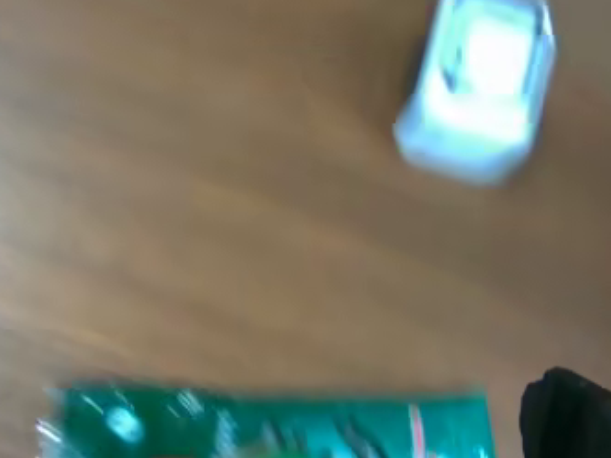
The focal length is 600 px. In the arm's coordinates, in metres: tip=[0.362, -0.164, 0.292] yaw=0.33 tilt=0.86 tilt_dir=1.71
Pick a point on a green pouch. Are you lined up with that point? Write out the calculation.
Green pouch: at (157, 453)
Going straight down, the gripper lands at: (141, 420)
Offset right in the image ≈ 0.010 m
Offset up in the image ≈ -0.018 m
Image right, in the arm's axes = (cos(yaw), sin(yaw)) = (cos(0.33), sin(0.33)) = (0.946, 0.324)
Image up, in the arm's axes = (-sin(yaw), cos(yaw)) = (-0.324, 0.946)
Move = offset right × image right + offset up × image up = 0.010 × (0.946, 0.324) + (-0.018) × (-0.324, 0.946) = (0.015, -0.014) m
Goal = tip + move = (0.362, -0.164) + (0.015, -0.014) = (0.377, -0.178) m
Distance to move = √(0.015² + (-0.014)²) = 0.021 m
Lined up (within 0.02 m)? 0.021 ≥ 0.02, so no
